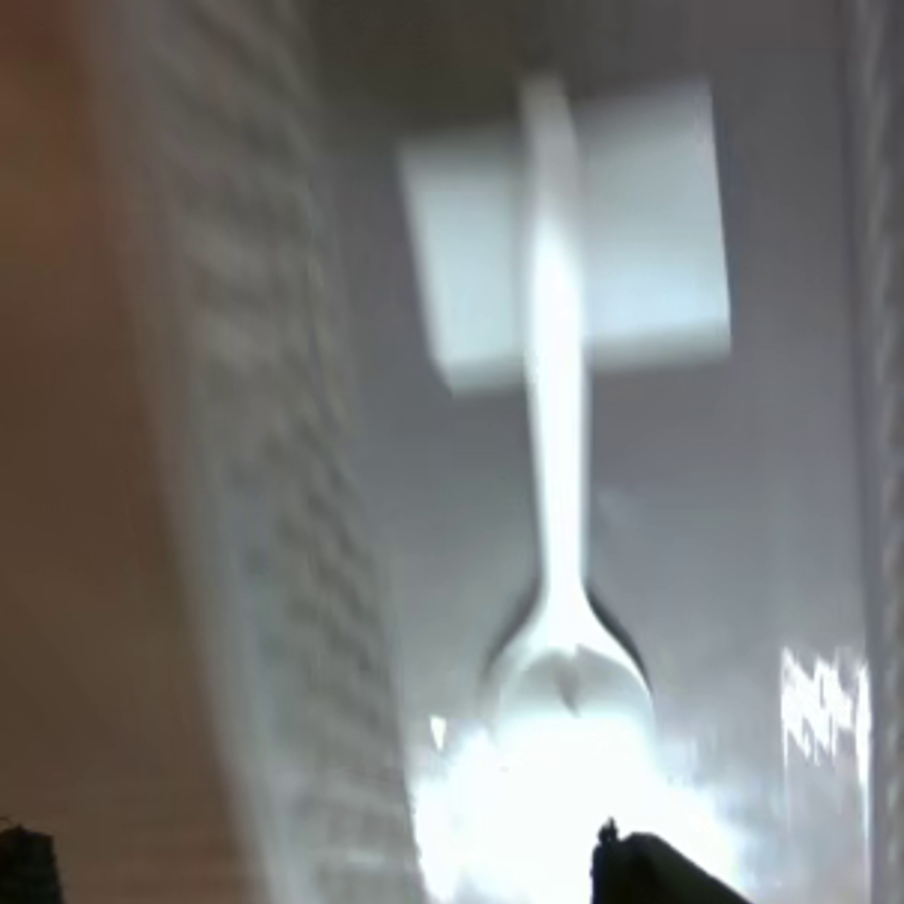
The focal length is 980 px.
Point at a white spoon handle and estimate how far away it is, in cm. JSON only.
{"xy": [558, 363], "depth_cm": 20.6}
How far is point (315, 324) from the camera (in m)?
0.214
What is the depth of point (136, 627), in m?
0.239
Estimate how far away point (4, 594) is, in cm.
24.3
